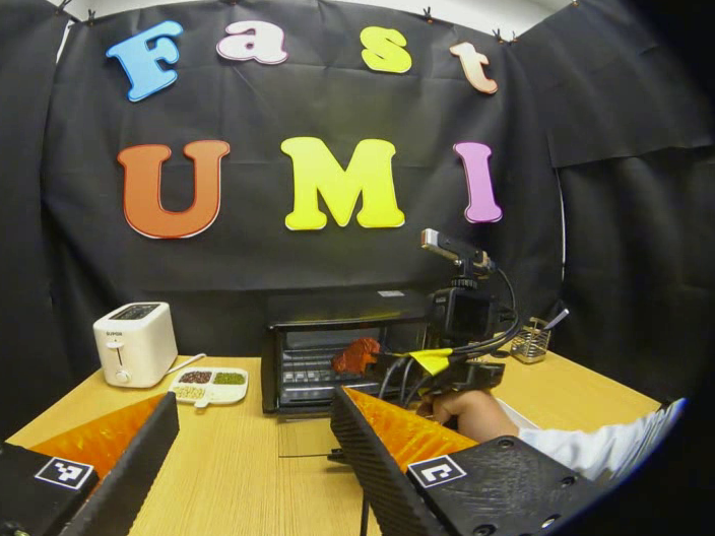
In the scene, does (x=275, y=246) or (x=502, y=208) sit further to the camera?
(x=502, y=208)

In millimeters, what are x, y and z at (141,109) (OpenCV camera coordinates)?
(-547, -501, 632)

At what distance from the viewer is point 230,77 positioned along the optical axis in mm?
714

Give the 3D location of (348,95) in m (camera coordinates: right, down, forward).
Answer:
(0.011, -0.563, 0.831)

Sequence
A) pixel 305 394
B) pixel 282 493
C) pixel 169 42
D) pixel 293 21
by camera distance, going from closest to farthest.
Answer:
pixel 282 493, pixel 305 394, pixel 169 42, pixel 293 21

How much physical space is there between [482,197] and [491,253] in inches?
7.57

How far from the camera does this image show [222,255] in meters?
0.74

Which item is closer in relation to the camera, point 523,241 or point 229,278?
point 229,278

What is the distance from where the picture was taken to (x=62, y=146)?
514 millimetres

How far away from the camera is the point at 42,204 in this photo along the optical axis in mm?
516

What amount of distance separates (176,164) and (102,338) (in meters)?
0.53

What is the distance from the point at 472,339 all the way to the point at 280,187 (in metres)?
0.63

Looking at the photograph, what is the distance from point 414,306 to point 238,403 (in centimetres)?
36.0

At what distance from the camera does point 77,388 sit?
0.39 m

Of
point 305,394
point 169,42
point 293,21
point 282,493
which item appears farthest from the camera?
point 293,21

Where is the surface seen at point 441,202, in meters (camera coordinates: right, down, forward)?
(0.253, -0.207, 0.912)

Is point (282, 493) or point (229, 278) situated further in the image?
point (229, 278)

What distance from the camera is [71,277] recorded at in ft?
2.00

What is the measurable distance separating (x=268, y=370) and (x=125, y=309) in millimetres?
357

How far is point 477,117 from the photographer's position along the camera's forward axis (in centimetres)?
95.7

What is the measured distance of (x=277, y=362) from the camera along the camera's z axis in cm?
45.0

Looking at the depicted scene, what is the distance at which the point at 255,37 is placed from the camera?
0.72 metres

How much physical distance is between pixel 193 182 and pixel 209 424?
0.64 meters
